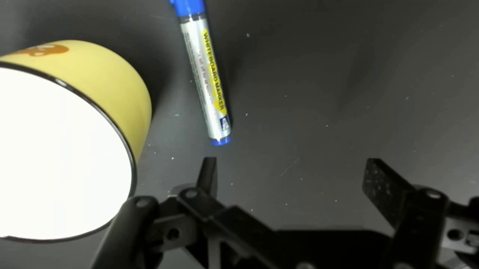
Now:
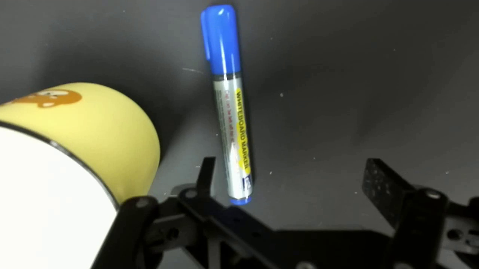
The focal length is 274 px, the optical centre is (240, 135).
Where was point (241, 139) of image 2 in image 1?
[214, 81]
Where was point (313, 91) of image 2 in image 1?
[277, 29]
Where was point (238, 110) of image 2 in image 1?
[208, 52]
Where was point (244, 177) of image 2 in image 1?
[221, 117]
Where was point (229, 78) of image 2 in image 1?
[194, 19]
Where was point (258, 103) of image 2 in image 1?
[226, 45]
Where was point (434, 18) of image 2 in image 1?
out of view
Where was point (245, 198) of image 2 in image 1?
[225, 138]
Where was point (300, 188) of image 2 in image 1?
[276, 126]
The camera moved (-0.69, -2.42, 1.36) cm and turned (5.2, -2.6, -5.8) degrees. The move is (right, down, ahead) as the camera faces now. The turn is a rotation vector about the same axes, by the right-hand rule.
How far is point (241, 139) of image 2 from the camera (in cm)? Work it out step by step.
Same point in image 1: (214, 81)
Lens distortion: small
Without the rotation = (214, 81) rotated by (-5.2, 2.6, 5.8) degrees = (231, 105)
Parallax in y = 105 − 139 = -34 px
Pixels from centre = 105 − 135 = -30 px
Depth = (focal length × move down − pixels from centre × move ahead) / parallax = (274 × (-2.42) − (-30) × 1.36) / (-34) = (-663.08 − (-40.8)) / (-34) = -622.28 / (-34) = 18.3 cm
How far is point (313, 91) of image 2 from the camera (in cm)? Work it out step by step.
Same point in image 1: (277, 29)
Lens distortion: small
Without the rotation = (277, 29) rotated by (-5.2, 2.6, 5.8) degrees = (298, 61)
Parallax in y = 61 − 91 = -30 px
Pixels from centre = 61 − 135 = -74 px
Depth = (focal length × move down − pixels from centre × move ahead) / parallax = (274 × (-2.42) − (-74) × 1.36) / (-30) = (-663.08 − (-100.64)) / (-30) = -562.44 / (-30) = 18.7 cm
